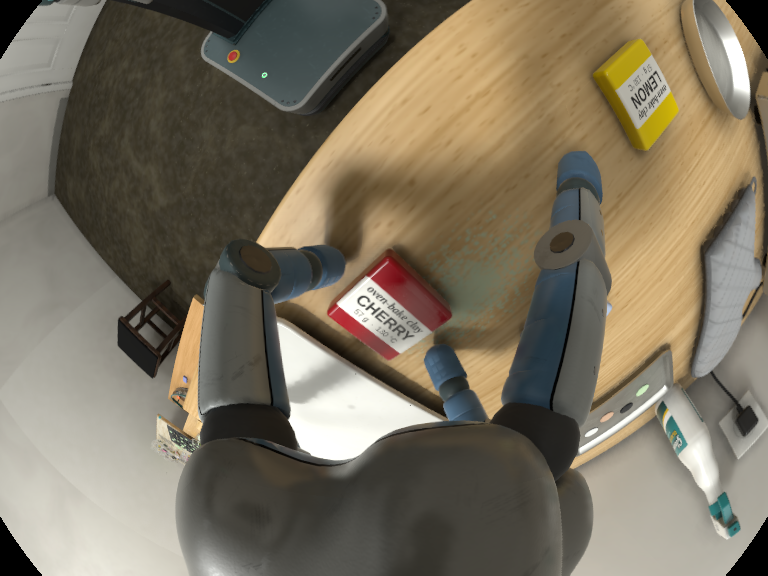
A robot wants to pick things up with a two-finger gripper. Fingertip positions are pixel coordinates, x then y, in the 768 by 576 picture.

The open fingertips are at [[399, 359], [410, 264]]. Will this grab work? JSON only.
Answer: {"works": false, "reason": "finger_hits_object"}

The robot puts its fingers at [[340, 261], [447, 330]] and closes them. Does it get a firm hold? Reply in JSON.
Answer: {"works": true}

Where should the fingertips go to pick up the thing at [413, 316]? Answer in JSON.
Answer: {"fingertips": [[341, 264], [429, 339]]}

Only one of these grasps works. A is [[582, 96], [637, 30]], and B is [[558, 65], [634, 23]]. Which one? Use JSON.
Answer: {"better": "A", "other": "slips"}

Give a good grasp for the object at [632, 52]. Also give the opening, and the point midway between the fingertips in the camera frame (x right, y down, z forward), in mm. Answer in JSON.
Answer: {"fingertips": [[600, 39], [659, 142]], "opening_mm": 77, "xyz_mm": [152, -118, 79]}

